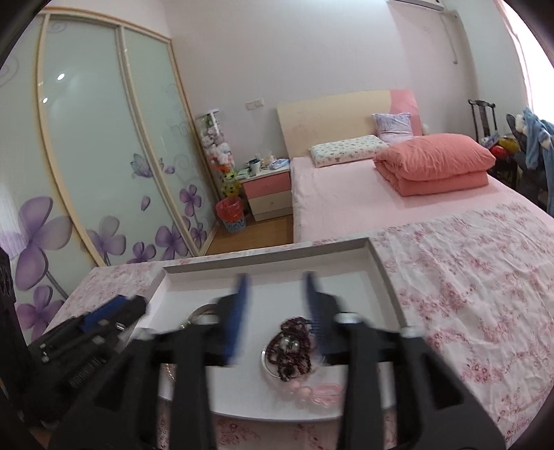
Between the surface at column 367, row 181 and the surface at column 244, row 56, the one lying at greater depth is the surface at column 244, row 56.
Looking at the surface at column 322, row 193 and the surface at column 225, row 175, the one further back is the surface at column 225, row 175.
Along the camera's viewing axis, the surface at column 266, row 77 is 175 cm out.
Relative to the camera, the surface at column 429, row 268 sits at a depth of 22 cm.
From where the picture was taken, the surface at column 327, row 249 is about 28 cm away.
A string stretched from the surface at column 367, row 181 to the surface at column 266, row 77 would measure 146 cm.
